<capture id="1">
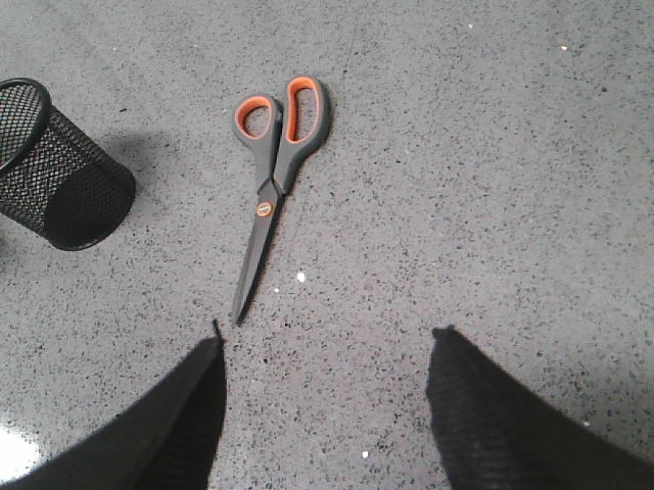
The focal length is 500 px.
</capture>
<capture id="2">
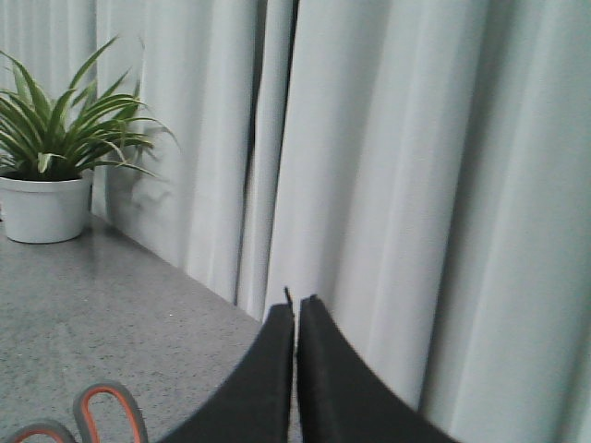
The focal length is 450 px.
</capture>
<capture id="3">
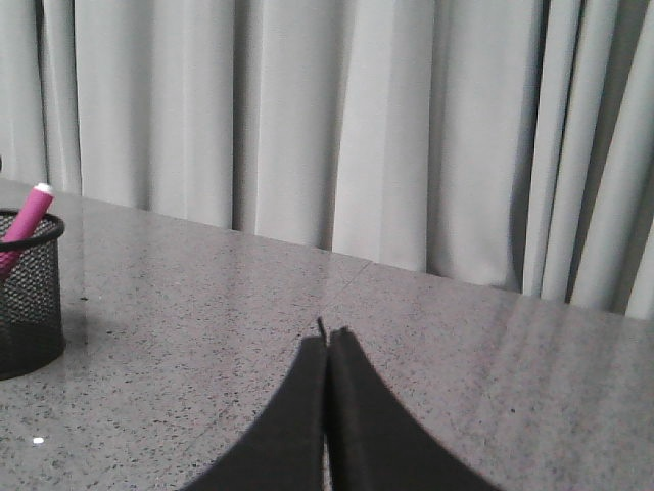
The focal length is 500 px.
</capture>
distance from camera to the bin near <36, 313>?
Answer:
35.4 cm
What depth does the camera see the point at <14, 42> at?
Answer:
76.9 cm
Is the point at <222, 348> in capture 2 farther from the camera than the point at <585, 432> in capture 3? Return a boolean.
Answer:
True
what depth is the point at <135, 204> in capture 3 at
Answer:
77.4 cm
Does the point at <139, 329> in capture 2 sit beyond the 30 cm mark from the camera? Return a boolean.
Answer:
True
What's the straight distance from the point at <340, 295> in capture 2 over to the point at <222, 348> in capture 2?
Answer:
17.7 cm
